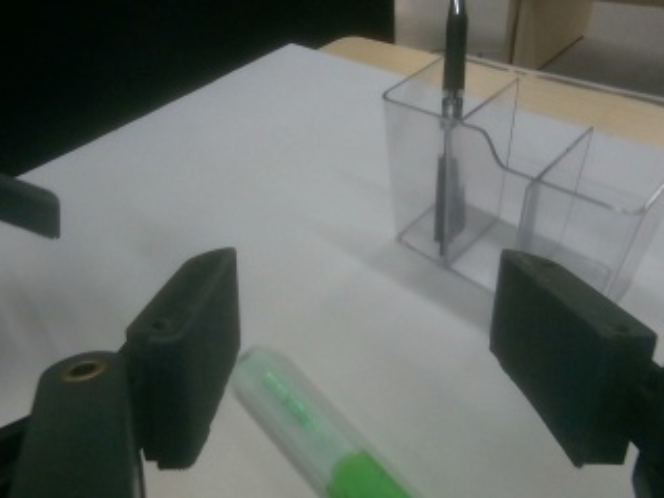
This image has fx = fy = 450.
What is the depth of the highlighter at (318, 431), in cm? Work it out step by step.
Physical size ≈ 3.1 cm
Edges: (289, 457), (339, 414)
Apparent size = √((339 - 289)² + (457 - 414)²) = 66 px
Distance = focal length · physical size / apparent size = 450 · 3.1 / 66 = 21.1 cm
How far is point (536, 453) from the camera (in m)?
0.194
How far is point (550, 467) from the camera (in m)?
0.189
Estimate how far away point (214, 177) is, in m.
0.387
